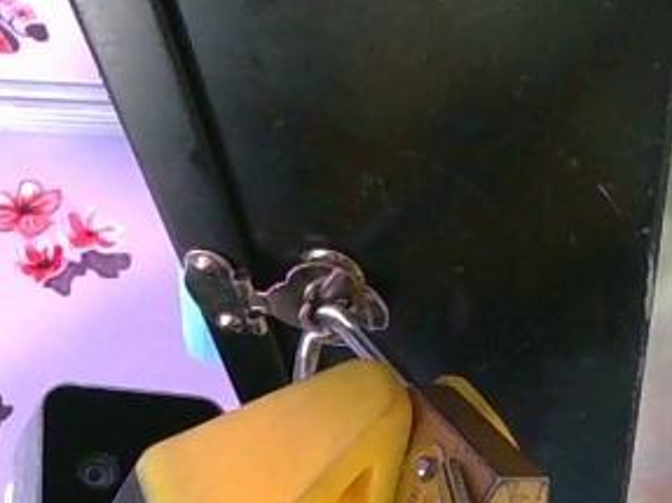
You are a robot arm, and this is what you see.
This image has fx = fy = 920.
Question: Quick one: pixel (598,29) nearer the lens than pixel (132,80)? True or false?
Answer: True

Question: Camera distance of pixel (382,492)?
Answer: 11.7 cm

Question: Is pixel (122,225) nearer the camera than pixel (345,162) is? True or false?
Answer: False

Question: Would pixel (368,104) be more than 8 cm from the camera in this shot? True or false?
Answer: True

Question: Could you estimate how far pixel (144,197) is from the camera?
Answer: 89.5 cm

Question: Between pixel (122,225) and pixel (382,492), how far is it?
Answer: 79.2 cm

